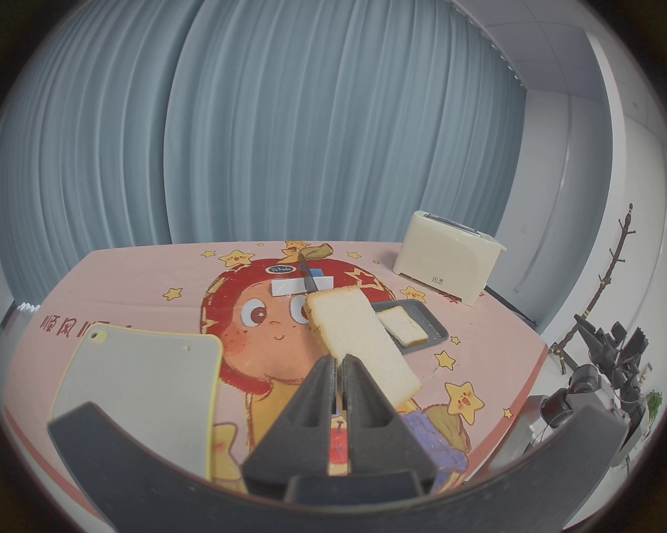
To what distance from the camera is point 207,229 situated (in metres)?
0.843

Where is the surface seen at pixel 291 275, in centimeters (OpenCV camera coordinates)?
(-9.1, 1.8, 37.7)

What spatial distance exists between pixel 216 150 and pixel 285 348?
37.89 inches

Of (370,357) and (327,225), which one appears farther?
(327,225)

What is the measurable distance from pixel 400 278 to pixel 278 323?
0.313 m

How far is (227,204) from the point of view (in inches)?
33.89

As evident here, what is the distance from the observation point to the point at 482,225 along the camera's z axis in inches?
62.96

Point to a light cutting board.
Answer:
[139, 389]

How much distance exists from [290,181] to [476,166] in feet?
5.179

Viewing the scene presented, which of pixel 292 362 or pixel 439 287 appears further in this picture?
pixel 439 287

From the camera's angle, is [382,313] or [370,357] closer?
[370,357]

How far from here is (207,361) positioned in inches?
6.91

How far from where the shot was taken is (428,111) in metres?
0.891

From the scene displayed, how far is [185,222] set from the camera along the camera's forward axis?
2.542 feet

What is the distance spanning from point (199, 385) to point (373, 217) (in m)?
1.209

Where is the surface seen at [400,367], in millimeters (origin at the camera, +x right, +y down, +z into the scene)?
(36, 55, 88)

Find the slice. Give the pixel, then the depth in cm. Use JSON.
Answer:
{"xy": [362, 343], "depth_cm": 9.0}

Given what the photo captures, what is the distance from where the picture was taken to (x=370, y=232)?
4.046ft

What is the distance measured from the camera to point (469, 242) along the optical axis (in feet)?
1.094
